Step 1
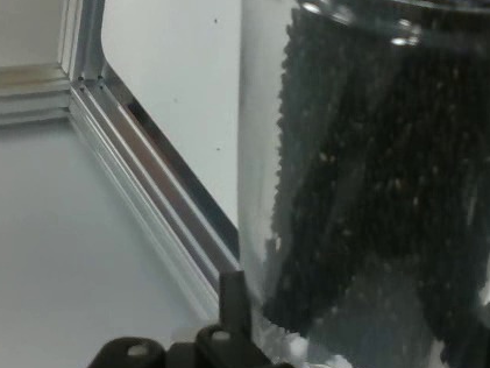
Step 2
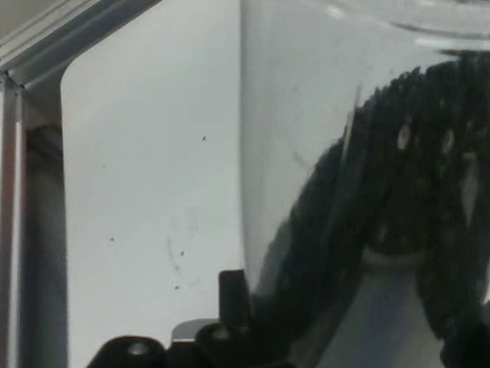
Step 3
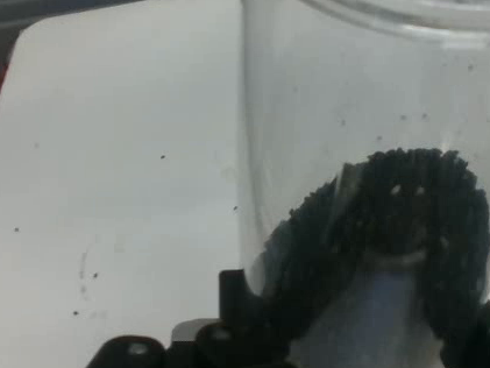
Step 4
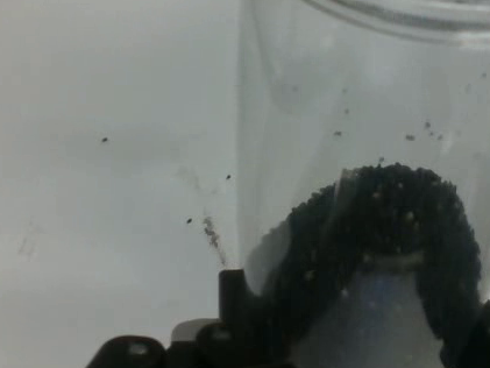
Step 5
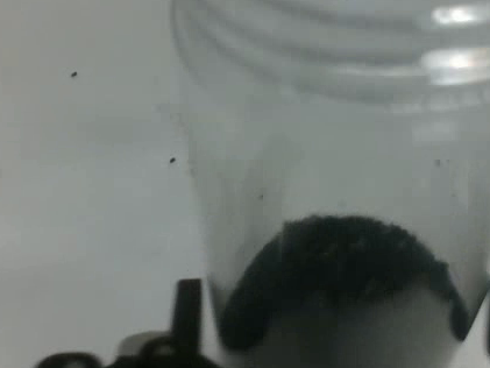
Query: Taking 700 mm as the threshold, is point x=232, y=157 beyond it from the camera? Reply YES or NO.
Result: NO
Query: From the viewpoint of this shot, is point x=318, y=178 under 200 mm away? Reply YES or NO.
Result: NO
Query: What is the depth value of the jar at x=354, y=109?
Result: 311 mm
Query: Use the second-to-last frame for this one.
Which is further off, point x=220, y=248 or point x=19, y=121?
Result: Point x=19, y=121
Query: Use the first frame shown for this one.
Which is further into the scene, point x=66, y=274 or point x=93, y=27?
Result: Point x=93, y=27
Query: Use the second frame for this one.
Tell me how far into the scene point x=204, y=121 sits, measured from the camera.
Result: 602 mm
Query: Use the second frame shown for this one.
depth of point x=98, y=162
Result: 650 mm
